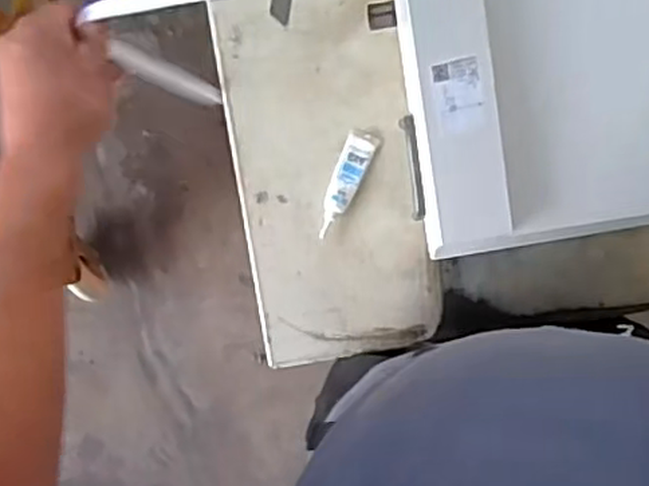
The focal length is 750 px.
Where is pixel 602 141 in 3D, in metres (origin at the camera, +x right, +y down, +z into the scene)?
(0.222, -0.076, 0.648)

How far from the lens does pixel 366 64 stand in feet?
2.385

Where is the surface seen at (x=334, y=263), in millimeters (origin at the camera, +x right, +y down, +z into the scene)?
(7, 23, 730)

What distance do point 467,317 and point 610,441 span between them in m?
0.405

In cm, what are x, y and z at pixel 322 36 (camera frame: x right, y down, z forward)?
(-0.5, -18.1, 72.4)

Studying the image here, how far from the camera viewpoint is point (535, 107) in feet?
2.102

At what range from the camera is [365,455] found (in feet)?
1.168

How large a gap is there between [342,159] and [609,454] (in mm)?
449

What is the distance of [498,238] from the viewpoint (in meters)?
0.645

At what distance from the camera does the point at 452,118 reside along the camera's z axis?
2.095ft

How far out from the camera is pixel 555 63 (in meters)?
0.645

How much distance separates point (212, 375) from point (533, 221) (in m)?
0.939

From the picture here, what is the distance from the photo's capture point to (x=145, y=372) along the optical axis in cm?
140.8

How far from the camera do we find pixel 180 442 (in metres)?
1.427

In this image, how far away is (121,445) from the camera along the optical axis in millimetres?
1414

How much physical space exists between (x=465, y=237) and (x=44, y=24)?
0.358 meters
